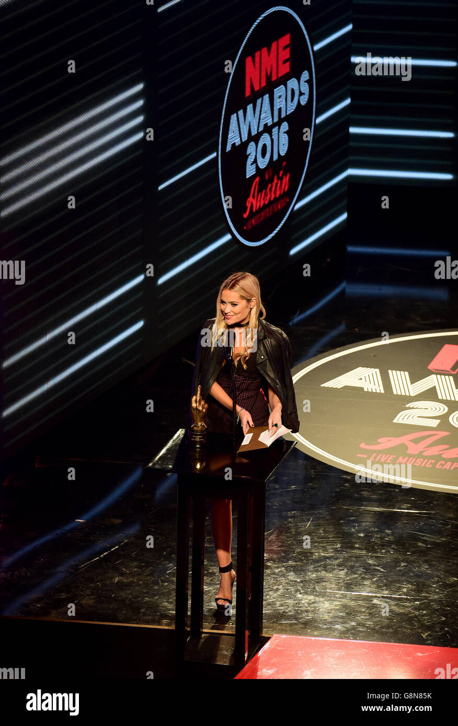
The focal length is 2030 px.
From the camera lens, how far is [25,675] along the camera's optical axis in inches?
355

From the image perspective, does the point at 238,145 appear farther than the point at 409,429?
Yes

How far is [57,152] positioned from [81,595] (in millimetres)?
4030

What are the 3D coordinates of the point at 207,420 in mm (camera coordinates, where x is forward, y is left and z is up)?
(9898, 106, -281)

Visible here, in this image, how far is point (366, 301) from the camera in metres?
21.1

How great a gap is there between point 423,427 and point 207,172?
4141 mm

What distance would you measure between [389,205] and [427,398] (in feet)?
36.3

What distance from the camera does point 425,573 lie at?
11047 millimetres

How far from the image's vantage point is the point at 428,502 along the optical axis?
12734 mm

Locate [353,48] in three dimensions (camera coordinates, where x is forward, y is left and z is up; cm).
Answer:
(2606, -159, 403)

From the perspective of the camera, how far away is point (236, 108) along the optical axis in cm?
1869

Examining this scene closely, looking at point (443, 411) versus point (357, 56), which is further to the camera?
point (357, 56)

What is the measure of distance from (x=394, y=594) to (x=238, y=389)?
5.27 feet

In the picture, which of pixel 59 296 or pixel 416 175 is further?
pixel 416 175

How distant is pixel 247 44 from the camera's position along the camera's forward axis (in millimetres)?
18953

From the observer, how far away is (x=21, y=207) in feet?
42.4

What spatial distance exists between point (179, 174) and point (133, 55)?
1.94m

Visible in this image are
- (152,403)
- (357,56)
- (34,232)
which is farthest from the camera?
(357,56)

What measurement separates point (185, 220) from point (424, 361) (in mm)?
2408

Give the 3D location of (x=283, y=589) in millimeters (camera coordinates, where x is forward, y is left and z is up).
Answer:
(10727, -285, -1198)

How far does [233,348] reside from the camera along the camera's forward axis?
31.4 feet

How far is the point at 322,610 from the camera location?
10.3m

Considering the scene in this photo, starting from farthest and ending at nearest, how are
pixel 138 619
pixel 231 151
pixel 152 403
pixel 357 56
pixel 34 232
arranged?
pixel 357 56, pixel 231 151, pixel 152 403, pixel 34 232, pixel 138 619
